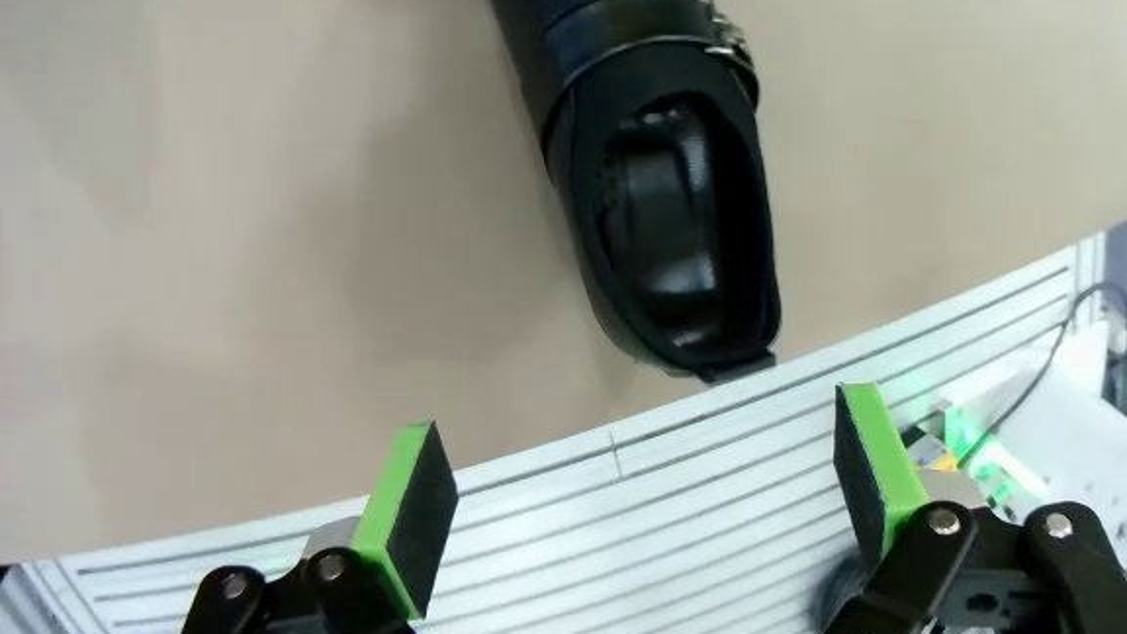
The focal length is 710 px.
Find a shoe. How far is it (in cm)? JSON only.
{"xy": [636, 75], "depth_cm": 20.6}
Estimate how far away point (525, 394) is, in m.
0.324
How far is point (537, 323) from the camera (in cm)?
31.7
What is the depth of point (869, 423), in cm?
12.2
